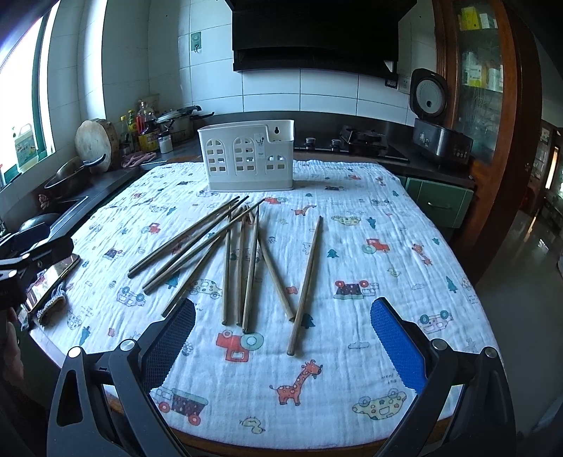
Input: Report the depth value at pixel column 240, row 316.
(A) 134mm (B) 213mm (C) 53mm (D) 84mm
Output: B
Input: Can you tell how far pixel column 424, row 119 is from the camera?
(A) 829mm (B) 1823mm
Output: A
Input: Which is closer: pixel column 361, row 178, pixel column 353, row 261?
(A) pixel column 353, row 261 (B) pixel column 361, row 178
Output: A
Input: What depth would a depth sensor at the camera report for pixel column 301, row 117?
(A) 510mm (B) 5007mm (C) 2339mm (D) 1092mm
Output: D
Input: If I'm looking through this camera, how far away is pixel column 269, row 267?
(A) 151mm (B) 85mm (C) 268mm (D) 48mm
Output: C
